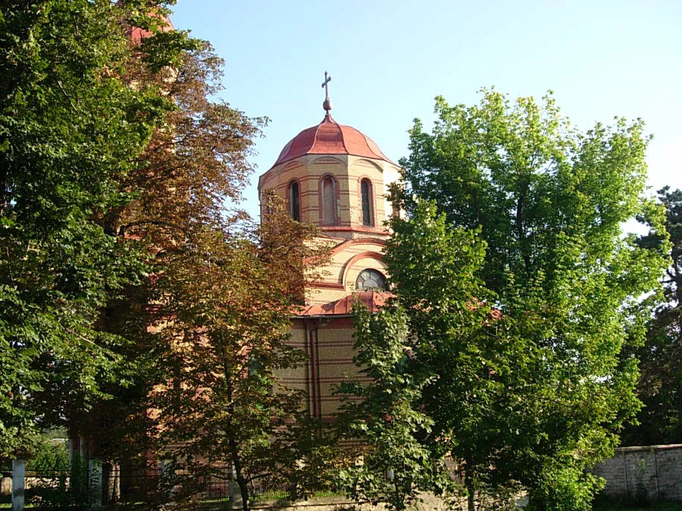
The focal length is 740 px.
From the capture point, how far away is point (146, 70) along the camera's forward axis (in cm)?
1618

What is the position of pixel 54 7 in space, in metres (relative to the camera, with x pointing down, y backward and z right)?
(-3.59, -10.72, -4.15)

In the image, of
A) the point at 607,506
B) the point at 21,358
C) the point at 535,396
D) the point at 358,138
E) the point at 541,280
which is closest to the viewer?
the point at 21,358

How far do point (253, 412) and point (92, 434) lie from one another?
388cm

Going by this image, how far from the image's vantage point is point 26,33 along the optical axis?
10365mm

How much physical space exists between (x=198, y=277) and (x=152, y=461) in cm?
352

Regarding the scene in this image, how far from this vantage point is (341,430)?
12.9 m

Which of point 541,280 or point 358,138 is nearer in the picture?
point 541,280

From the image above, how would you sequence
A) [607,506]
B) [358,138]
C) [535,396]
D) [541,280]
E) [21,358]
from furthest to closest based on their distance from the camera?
[358,138] → [607,506] → [541,280] → [535,396] → [21,358]

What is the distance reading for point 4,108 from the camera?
33.7 ft

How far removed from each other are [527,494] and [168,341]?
812 centimetres

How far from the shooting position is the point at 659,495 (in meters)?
19.7

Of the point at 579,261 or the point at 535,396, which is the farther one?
the point at 579,261

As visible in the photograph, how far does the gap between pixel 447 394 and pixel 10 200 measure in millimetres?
8192

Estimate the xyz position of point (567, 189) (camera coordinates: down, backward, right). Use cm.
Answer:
(-158, -1781, 539)

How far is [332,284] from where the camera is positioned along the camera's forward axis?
85.8 ft

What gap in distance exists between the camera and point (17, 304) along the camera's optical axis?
1068 cm

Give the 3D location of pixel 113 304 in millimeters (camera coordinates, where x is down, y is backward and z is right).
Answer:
(1029, -15473, -4769)

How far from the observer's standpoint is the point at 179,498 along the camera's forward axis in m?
13.0

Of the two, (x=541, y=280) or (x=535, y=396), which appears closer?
(x=535, y=396)

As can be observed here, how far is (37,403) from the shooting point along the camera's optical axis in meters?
13.4

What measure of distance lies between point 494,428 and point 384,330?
282 cm

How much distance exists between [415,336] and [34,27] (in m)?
8.92
